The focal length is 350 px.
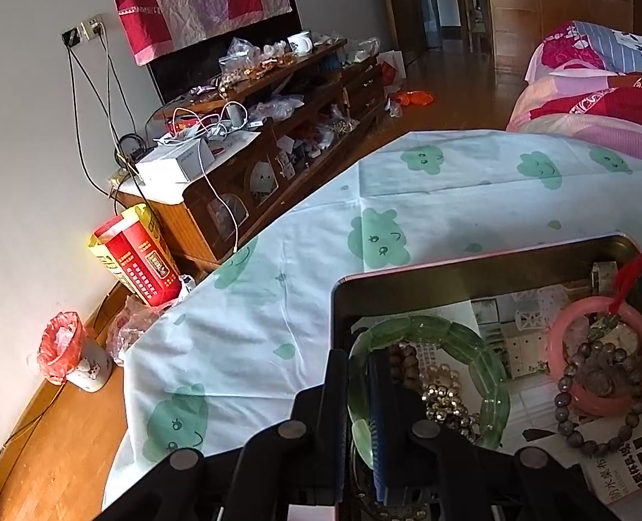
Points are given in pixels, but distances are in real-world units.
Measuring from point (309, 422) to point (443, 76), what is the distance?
310.0 centimetres

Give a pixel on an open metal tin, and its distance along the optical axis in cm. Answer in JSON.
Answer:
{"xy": [464, 272], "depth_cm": 19.4}

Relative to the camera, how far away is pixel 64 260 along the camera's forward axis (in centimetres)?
104.7

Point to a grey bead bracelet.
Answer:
(572,438)

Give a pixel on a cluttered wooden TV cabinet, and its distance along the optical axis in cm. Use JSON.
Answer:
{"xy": [258, 144], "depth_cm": 114.8}

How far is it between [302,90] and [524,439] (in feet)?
5.18

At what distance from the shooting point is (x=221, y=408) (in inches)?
7.64

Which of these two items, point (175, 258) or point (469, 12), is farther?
point (469, 12)

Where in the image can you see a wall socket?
(84, 32)

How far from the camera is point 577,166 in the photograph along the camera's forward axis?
0.913ft

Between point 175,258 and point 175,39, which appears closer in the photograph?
point 175,39

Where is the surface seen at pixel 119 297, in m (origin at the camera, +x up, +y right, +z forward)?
(-0.139, -0.804, 1.226)

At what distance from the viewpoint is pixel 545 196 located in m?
0.26

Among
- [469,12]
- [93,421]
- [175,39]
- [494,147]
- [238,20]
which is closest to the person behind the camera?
[494,147]

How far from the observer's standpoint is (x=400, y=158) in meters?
0.35

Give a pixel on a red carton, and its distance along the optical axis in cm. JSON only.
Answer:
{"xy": [139, 261], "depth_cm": 108.6}

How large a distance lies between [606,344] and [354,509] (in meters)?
0.16

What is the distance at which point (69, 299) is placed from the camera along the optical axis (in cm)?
108.7

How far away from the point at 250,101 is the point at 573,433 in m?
1.36

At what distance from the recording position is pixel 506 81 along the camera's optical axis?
7.524 ft

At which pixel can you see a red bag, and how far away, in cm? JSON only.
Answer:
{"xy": [64, 353], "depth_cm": 85.9}

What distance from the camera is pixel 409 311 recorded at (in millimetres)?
222

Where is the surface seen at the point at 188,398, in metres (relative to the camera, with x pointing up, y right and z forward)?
(-0.087, -0.087, 0.202)
